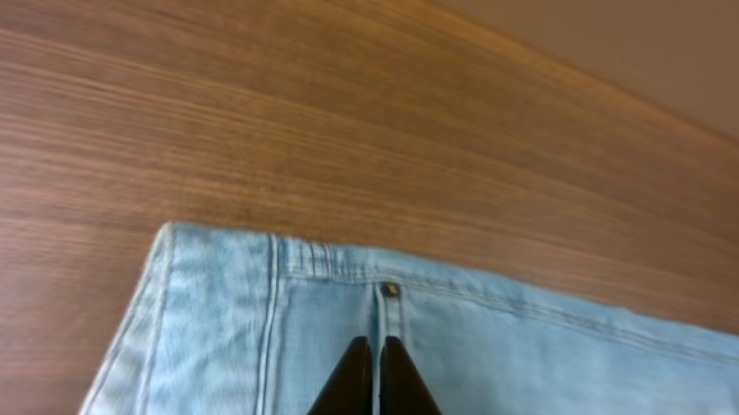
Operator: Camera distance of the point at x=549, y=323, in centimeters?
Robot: 23.0 cm
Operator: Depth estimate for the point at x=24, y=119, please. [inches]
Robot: 6.3 in
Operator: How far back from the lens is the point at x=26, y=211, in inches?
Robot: 6.0 in
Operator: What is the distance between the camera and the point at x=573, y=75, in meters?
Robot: 0.295 m
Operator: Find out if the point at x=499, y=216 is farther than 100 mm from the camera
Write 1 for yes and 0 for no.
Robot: 1
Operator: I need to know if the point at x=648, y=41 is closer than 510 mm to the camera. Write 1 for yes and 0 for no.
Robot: 1
